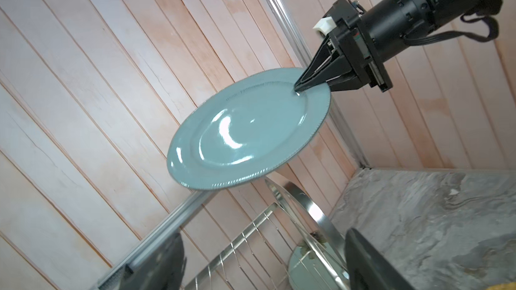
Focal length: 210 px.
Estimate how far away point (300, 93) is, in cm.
28.2
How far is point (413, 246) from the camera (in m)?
0.499
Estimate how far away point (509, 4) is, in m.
0.417
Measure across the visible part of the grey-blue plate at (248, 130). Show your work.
True size ≈ 19.9 cm
Edge pixels: (173, 177), (318, 85)
Apparent size = √((318 − 173)² + (177 − 85)²) = 172 px
